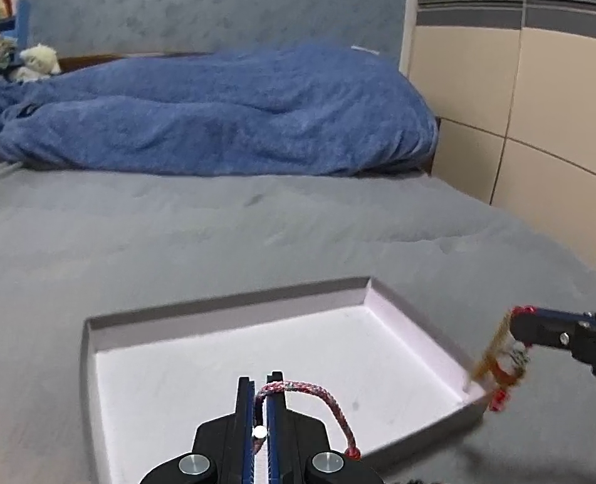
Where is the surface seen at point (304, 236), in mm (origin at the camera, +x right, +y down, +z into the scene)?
(11, -8, 599)

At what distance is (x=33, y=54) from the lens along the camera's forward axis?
3.860 feet

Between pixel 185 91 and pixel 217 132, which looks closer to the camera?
pixel 217 132

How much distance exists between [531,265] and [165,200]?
684 millimetres

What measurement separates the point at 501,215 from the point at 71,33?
178.1 cm

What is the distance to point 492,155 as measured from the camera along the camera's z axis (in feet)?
5.021

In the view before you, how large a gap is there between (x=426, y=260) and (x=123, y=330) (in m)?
0.446

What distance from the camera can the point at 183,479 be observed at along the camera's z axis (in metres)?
0.063

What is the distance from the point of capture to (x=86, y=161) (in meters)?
0.861

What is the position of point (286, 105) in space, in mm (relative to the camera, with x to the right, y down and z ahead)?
(-29, -407, 1097)

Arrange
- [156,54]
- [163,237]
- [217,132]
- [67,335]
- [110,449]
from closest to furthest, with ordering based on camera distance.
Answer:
[110,449], [67,335], [163,237], [217,132], [156,54]

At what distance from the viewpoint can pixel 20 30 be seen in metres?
1.123

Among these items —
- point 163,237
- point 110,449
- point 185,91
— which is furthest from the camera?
point 185,91

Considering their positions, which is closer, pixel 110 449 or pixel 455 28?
pixel 110 449

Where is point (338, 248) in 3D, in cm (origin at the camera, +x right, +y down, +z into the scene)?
(6.0, 1.0, 57.2)

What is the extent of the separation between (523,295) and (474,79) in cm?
144.0

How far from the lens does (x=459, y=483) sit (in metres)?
0.216

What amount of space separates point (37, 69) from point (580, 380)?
1857 millimetres

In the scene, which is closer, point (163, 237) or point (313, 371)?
point (313, 371)

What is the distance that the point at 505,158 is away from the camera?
1461 mm

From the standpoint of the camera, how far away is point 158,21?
1.470m

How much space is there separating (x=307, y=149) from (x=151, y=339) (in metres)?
0.824

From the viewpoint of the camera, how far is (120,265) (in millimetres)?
447
